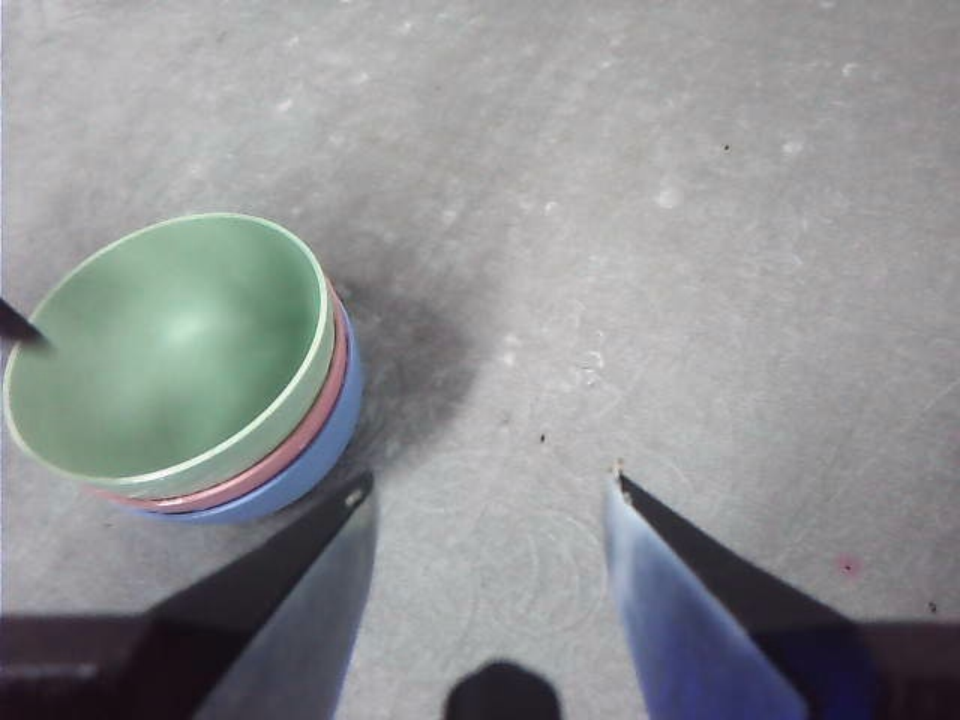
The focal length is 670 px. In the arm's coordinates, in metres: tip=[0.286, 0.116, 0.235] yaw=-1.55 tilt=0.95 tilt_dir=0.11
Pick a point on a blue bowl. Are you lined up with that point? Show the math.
Blue bowl: pixel (297, 479)
Where the gripper would land if it went straight down: (546, 671)
Offset right in the picture ≈ -0.112 m
Offset up in the picture ≈ 0.076 m
Picture right, in the arm's axes = (cos(yaw), sin(yaw)) = (cos(-1.55), sin(-1.55)) = (0.021, -1.000)
Picture up, in the arm's axes = (-sin(yaw), cos(yaw)) = (1.000, 0.021)
Move = offset right * picture right + offset up * picture up = -0.112 * (0.021, -1.000) + 0.076 * (1.000, 0.021) = (0.074, 0.114) m
Goal = tip + move = (0.286, 0.116) + (0.074, 0.114) = (0.360, 0.230) m
Distance to move = sqrt(0.074^2 + 0.114^2) = 0.136 m
Lined up (within 0.02 m)? 0.136 >= 0.02, so no
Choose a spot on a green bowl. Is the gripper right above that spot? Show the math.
Green bowl: pixel (185, 360)
Where the gripper would land if it went straight down: (546, 671)
Offset right in the picture ≈ -0.205 m
Offset up in the picture ≈ 0.165 m
Picture right, in the arm's axes = (cos(yaw), sin(yaw)) = (cos(-1.55), sin(-1.55)) = (0.021, -1.000)
Picture up, in the arm's axes = (-sin(yaw), cos(yaw)) = (1.000, 0.021)
Move = offset right * picture right + offset up * picture up = -0.205 * (0.021, -1.000) + 0.165 * (1.000, 0.021) = (0.161, 0.208) m
Goal = tip + move = (0.286, 0.116) + (0.161, 0.208) = (0.447, 0.324) m
Distance to move = sqrt(0.161^2 + 0.208^2) = 0.263 m
Lined up (within 0.02 m)? 0.263 >= 0.02, so no
